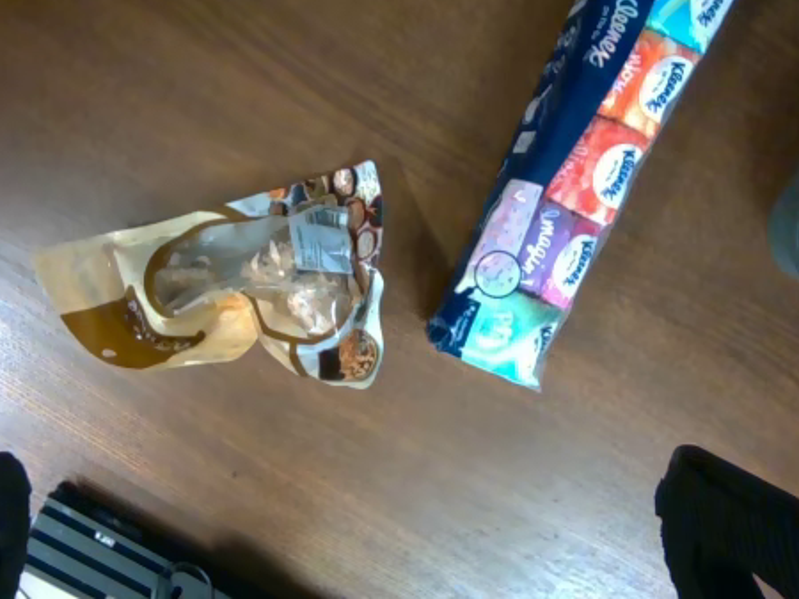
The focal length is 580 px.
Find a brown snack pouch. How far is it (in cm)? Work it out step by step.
Pixel: (249, 271)
Edge pixels: (87, 349), (376, 271)
Apparent size = √((376 - 87)² + (349 - 271)²) = 299 px
True size ≈ 17.7 cm
Distance = focal length · true size / apparent size = 580 · 17.7 / 299 = 34.3 cm
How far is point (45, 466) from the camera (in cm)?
41.3
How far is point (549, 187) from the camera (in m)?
0.32
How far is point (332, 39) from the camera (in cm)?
37.0
